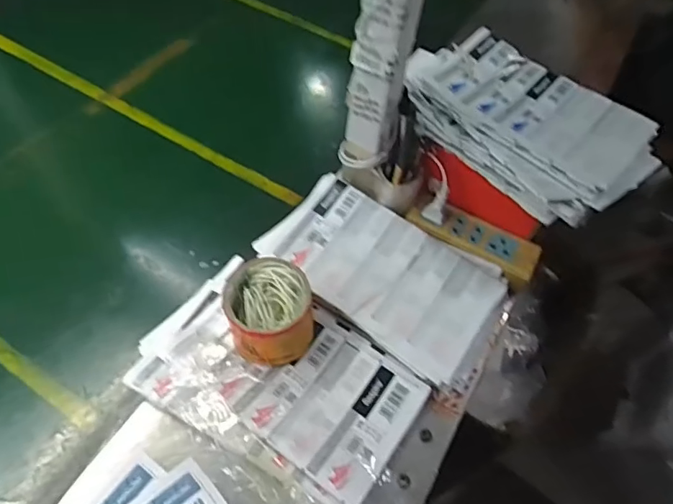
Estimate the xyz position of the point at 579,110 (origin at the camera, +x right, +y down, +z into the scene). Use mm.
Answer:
(283, -165, 591)

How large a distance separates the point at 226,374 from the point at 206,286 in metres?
0.115

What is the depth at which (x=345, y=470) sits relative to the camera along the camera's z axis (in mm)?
442

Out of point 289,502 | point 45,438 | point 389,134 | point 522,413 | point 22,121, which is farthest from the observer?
point 22,121

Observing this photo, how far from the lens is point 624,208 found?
1.324m

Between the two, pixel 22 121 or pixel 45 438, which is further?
pixel 22 121

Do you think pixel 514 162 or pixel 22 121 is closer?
pixel 514 162

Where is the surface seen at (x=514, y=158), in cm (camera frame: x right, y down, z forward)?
(18.7, -9.8, 53.3)

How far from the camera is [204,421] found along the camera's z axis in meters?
0.449

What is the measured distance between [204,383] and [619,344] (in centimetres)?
125.1

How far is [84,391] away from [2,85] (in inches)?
30.17

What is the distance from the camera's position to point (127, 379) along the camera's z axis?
0.474 m

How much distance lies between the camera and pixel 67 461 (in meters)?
0.465

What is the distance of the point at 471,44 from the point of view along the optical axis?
625 mm

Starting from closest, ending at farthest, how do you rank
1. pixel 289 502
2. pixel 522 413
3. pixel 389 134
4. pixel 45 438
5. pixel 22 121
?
pixel 289 502 < pixel 45 438 < pixel 389 134 < pixel 522 413 < pixel 22 121

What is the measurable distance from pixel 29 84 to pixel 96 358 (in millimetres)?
728

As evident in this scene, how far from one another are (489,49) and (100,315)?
56.5cm

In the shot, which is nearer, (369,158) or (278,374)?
(278,374)

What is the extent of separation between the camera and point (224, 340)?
50.9cm

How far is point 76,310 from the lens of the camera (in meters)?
0.561

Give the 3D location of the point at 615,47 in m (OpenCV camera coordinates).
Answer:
(0.471, -0.346, 0.860)

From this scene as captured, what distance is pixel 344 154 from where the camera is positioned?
0.604 m

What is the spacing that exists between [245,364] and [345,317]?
11.2 cm
